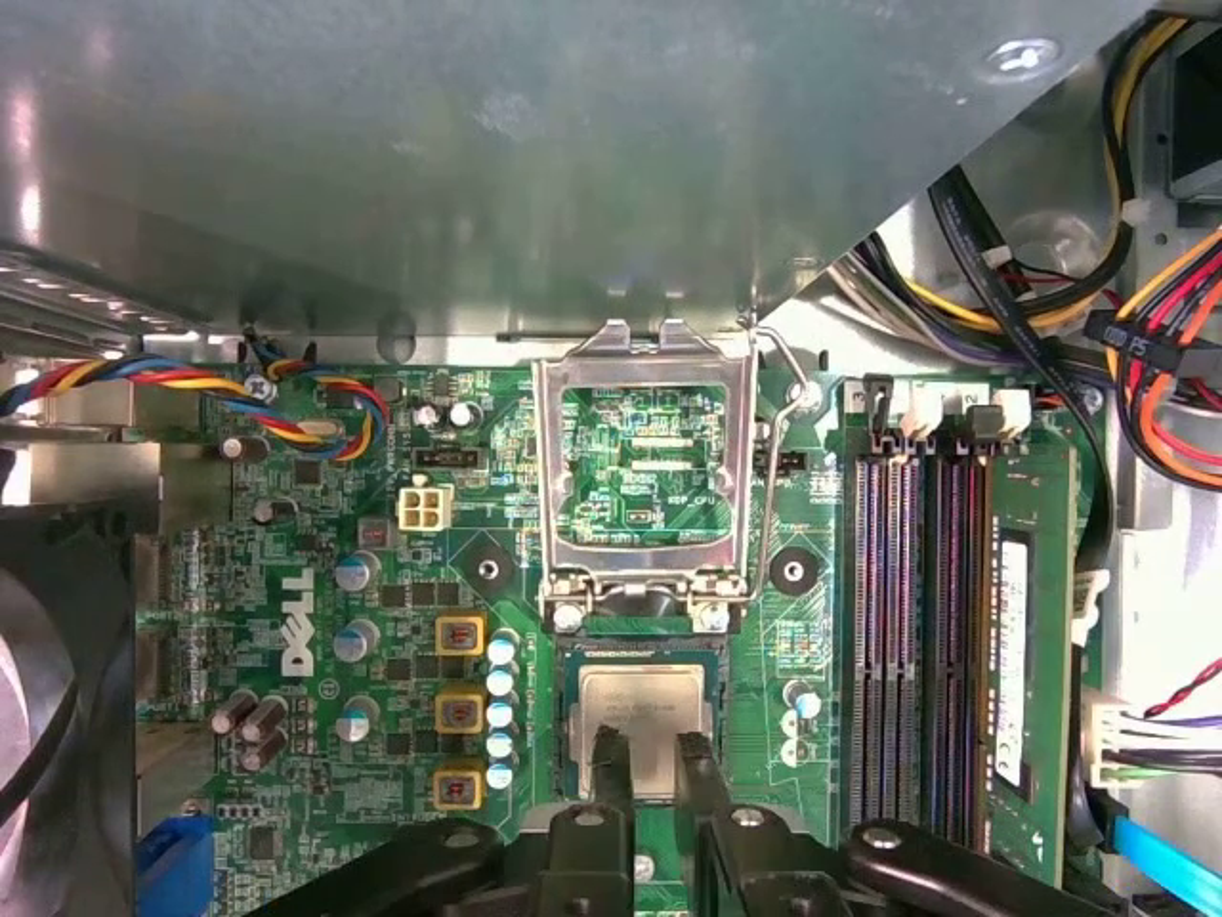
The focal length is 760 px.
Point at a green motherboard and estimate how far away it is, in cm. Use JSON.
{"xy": [384, 621], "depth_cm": 18.6}
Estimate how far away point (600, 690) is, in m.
0.182
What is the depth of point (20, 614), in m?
0.119
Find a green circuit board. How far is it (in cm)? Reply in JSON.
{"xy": [329, 797], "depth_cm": 18.5}
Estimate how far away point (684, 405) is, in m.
0.188
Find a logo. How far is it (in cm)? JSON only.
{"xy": [298, 631], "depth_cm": 18.5}
